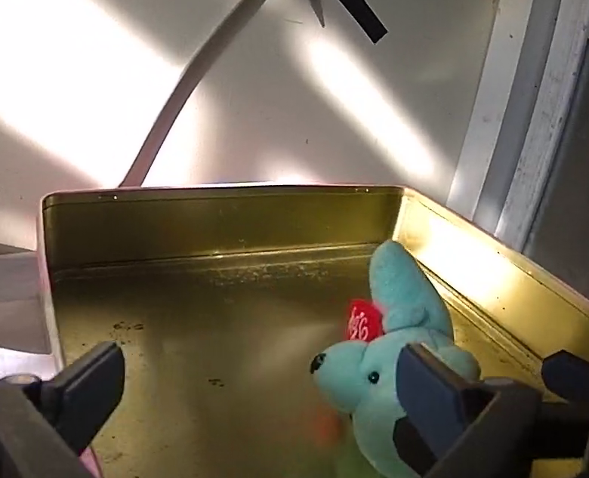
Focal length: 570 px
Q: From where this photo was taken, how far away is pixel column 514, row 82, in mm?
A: 535 mm
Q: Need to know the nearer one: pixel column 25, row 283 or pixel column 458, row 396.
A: Pixel column 458, row 396
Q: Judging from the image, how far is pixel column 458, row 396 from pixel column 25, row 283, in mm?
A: 335 mm
